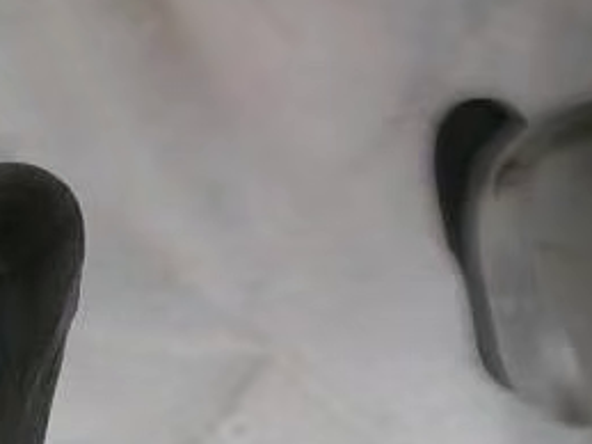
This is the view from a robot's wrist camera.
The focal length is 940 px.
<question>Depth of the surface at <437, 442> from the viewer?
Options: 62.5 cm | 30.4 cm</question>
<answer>62.5 cm</answer>
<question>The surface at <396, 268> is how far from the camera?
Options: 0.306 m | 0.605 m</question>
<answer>0.605 m</answer>
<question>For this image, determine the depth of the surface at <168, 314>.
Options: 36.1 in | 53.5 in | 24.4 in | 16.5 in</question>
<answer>24.4 in</answer>
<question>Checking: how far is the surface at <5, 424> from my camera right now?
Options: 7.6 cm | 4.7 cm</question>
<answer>7.6 cm</answer>
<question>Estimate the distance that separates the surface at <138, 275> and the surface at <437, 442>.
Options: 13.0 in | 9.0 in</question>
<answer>9.0 in</answer>
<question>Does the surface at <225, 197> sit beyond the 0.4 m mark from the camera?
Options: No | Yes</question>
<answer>Yes</answer>
